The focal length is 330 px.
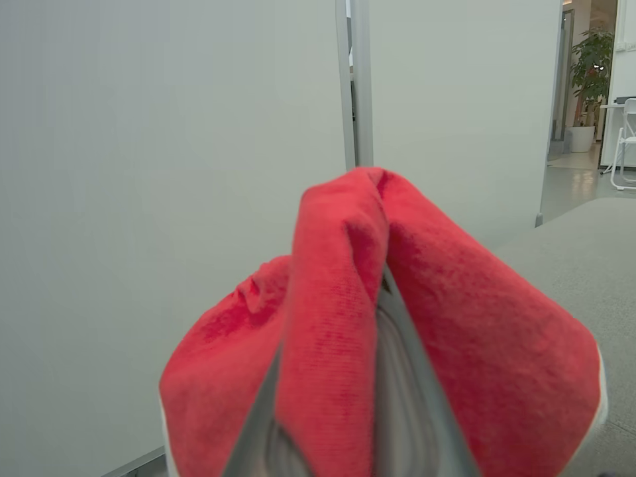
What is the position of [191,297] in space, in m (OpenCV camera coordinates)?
(-0.230, 0.108, 0.613)

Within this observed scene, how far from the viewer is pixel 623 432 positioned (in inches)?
11.87

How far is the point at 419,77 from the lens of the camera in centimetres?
78.6

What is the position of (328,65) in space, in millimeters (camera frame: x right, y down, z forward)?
(23, -353, 650)

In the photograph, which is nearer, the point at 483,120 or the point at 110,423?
the point at 110,423

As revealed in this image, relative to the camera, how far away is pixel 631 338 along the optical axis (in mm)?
373

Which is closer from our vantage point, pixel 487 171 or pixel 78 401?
pixel 78 401

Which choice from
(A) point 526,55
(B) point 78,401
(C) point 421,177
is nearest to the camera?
(B) point 78,401

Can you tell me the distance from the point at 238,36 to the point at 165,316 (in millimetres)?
504

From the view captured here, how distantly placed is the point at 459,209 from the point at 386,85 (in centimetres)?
47.9

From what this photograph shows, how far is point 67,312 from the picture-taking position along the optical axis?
51.2 cm

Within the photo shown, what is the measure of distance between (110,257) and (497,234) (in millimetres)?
1198

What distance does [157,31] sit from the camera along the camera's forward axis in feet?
1.583

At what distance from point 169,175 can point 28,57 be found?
0.740ft

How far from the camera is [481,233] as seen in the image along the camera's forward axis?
1109 mm

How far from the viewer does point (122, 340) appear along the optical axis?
566mm

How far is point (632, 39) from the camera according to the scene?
272.7 centimetres

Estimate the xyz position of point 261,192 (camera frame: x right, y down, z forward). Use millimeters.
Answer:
(-109, -90, 638)

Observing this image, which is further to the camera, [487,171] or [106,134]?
[487,171]

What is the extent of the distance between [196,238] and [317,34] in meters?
0.454

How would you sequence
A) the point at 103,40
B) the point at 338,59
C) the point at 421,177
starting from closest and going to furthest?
1. the point at 103,40
2. the point at 338,59
3. the point at 421,177

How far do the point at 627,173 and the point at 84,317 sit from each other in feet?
14.216

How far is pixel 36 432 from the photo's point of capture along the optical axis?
0.524 metres
